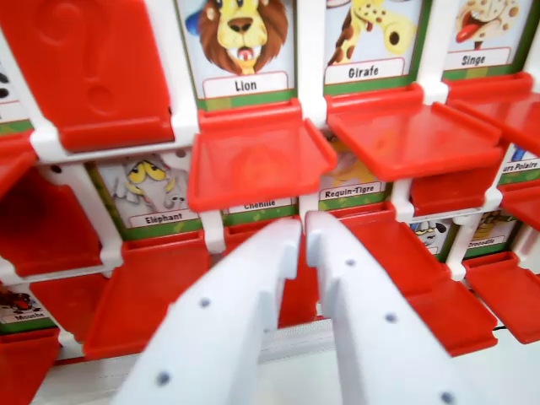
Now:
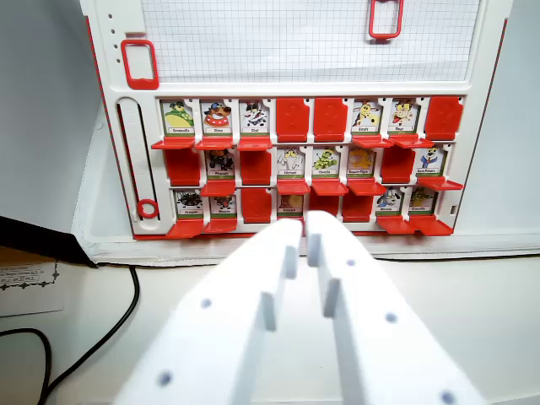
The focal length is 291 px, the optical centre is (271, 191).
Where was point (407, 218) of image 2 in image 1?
[460, 275]
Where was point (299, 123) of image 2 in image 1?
[120, 78]
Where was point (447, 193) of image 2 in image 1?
out of view
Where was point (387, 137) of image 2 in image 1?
[444, 93]
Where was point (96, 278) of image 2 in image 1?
out of view
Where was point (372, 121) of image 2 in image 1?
[393, 39]
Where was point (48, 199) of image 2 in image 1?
out of view
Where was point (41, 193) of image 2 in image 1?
out of view
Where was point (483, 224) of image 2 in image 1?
out of view
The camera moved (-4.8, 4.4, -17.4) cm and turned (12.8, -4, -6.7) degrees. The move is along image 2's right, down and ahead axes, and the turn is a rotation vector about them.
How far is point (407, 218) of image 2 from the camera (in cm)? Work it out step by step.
In image 1: (460, 275)
Lens distortion: small
Without the rotation = (460, 275) rotated by (-12.8, 4, 6.7) degrees = (496, 386)
Disparity in y = 386 - 218 = 168 px
Pixels from centre = 386 - 191 = 195 px
Depth = (focal length * move down - pixels from centre * move ahead) / disparity = (291 * 4.4 - 195 * (-17.4)) / 168 = (1280.4 - (-3393)) / 168 = 4673.4 / 168 = 27.8 cm
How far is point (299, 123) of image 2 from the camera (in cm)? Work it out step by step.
In image 1: (120, 78)
Lens distortion: small
Without the rotation = (120, 78) rotated by (-12.8, 4, 6.7) degrees = (162, 136)
Disparity in x = 162 - 299 = -137 px
Pixels from centre = 162 - 271 = -109 px
Depth = (focal length * move right - pixels from centre * move ahead) / disparity = (291 * (-4.8) - (-109) * (-17.4)) / (-137) = (-1396.8 - 1896.6) / (-137) = -3293.4 / (-137) = 24.0 cm
